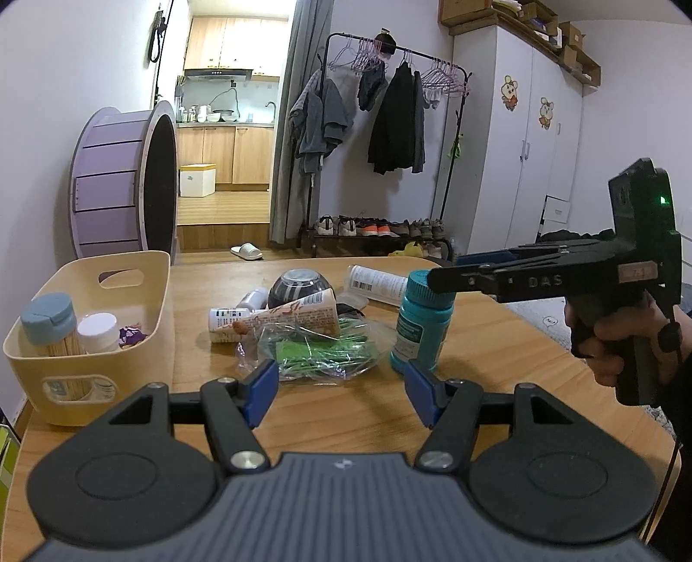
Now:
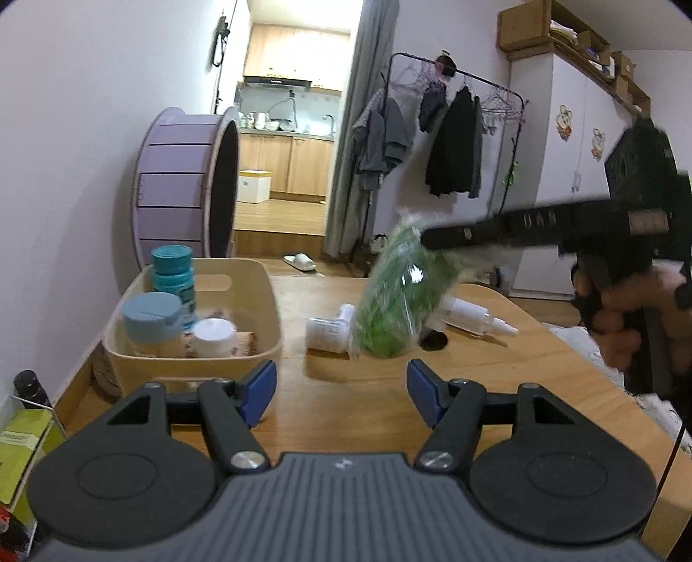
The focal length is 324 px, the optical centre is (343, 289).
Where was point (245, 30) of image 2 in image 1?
[184, 24]
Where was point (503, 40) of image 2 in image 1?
[445, 15]
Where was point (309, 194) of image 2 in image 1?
[254, 183]
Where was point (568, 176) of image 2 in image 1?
[516, 145]
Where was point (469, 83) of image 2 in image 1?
[409, 58]
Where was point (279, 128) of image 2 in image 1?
[221, 119]
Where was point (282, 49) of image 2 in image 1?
[222, 40]
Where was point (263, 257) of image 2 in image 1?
[210, 250]
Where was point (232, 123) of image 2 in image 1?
[164, 118]
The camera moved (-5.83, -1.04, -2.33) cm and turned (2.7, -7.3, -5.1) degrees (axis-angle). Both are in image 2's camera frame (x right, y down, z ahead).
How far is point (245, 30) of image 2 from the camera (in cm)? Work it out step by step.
In image 1: (184, 24)
Lens distortion: too large to triangulate
Depth by eye ~ 248.3 cm
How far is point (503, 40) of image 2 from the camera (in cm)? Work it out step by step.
In image 1: (445, 15)
Lens distortion: too large to triangulate
Depth by eye ~ 169.5 cm
